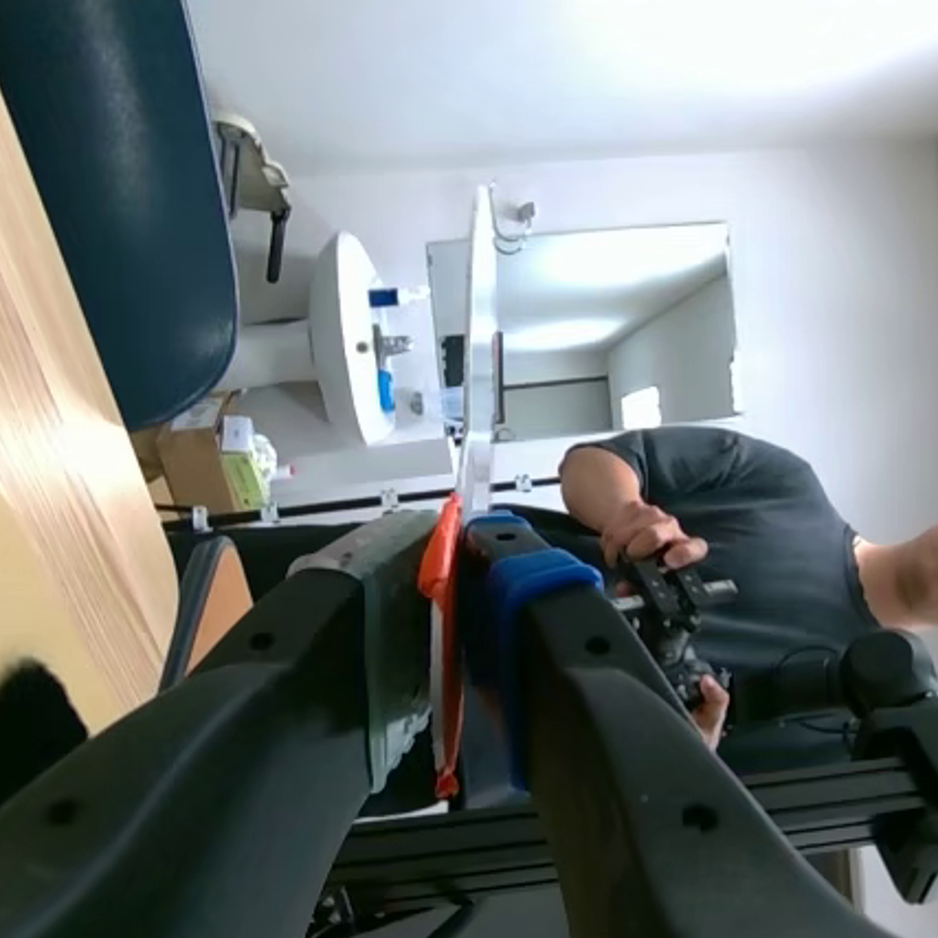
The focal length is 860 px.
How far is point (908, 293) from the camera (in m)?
2.555
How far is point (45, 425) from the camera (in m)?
0.430
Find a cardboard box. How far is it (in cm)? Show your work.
Location: (205, 444)
Endpoints: (164, 467), (252, 448)
Apparent size = sqrt((252 - 164)^2 + (467 - 448)^2) = 90 px
Physical size ≈ 20.1 cm
Distance from the camera = focal length * physical size / apparent size = 860 * 20.1 / 90 = 192.1 cm
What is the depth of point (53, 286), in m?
0.454
